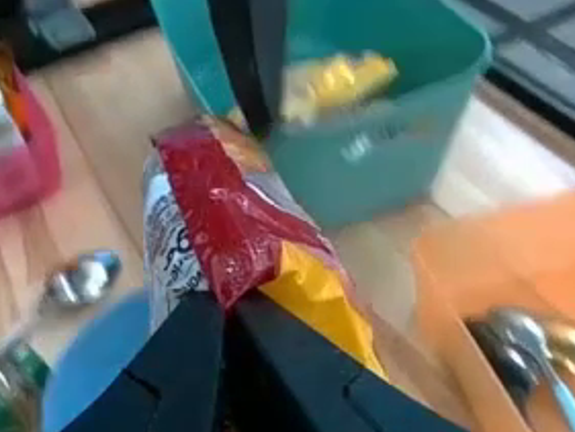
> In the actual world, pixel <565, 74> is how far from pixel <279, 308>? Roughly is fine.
2.09 m.
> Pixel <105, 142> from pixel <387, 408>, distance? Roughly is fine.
0.57 m.
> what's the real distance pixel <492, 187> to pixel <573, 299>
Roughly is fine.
0.11 m.
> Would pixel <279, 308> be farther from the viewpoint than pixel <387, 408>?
Yes.
